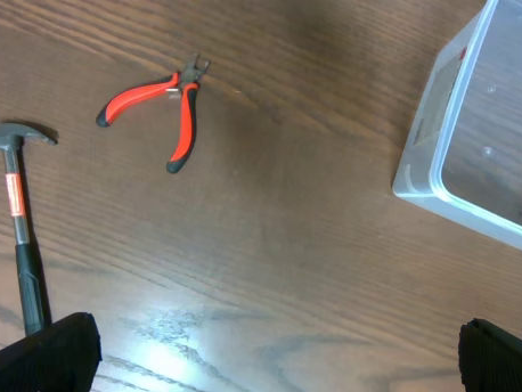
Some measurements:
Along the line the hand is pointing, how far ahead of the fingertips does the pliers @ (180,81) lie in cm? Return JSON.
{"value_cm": 28.2}

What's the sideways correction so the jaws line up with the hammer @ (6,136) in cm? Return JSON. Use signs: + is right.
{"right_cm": -22.9}

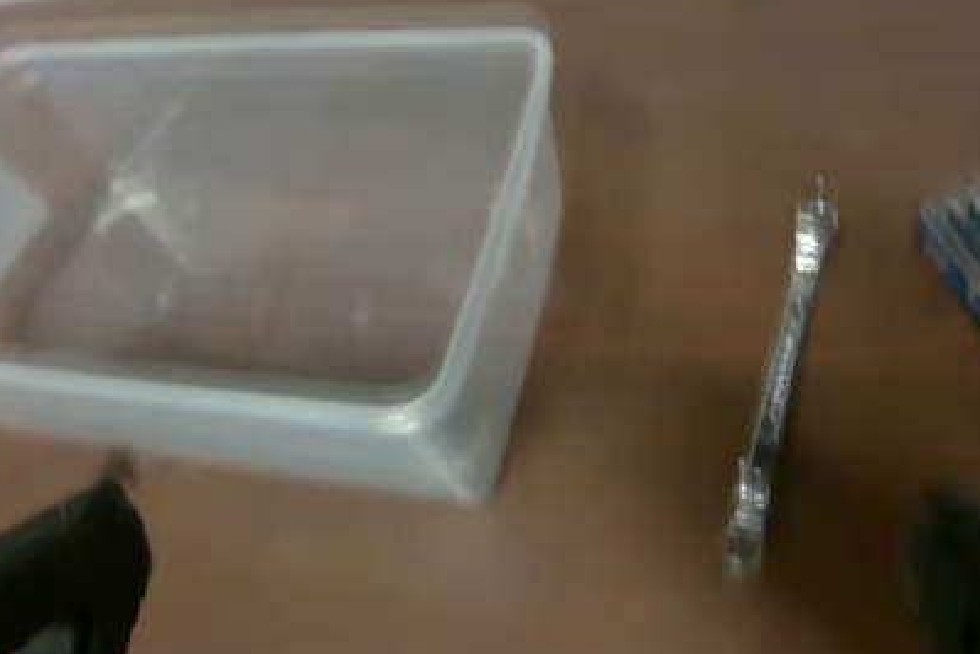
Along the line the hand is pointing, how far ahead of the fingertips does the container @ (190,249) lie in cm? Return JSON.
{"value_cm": 32.6}

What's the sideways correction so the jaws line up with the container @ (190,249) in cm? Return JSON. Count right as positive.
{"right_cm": -18.3}

